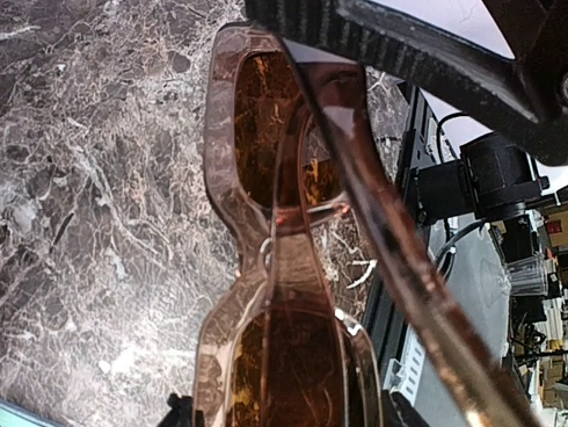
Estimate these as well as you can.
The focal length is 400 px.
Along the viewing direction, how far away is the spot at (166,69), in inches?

8.7in

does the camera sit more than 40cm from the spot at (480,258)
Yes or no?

yes

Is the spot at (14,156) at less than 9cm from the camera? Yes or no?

no

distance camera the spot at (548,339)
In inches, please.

136.7in

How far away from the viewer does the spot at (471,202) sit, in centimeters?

38.1cm

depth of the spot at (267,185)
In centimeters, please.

9.9cm

